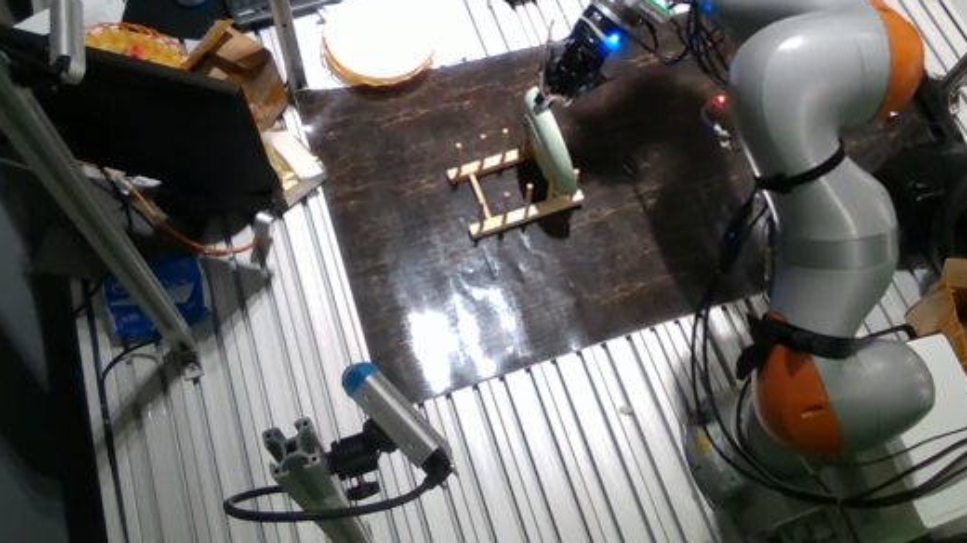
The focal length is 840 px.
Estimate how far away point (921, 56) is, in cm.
92.7
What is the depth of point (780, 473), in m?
1.140
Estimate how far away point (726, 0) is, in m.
1.038
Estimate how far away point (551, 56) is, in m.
1.270
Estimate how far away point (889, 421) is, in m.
0.964
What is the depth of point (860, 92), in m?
0.901
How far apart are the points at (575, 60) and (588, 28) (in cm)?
5.2
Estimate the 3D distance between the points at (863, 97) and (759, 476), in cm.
55.4
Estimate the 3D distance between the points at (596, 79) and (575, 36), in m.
0.091
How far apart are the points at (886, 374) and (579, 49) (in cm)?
63.0
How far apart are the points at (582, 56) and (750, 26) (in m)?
0.310
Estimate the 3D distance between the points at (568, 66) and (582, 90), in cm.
5.8
